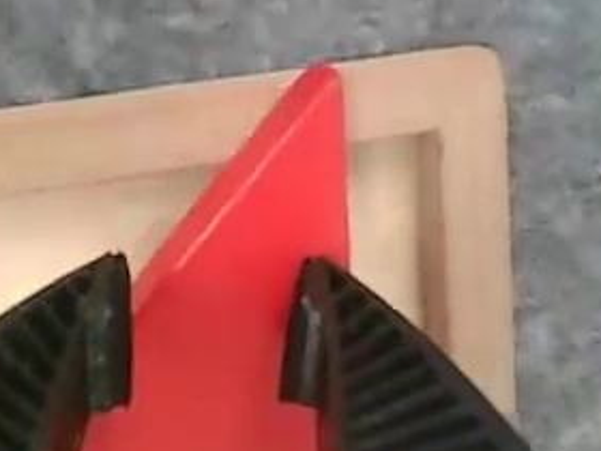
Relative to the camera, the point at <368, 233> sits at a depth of 14.7 cm.
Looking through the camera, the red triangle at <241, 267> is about 12.8 cm away.
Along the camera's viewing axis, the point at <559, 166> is 15.2 cm out.
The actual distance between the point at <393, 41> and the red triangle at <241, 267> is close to 3.9 cm.
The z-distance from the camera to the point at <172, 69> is 13.1 cm.
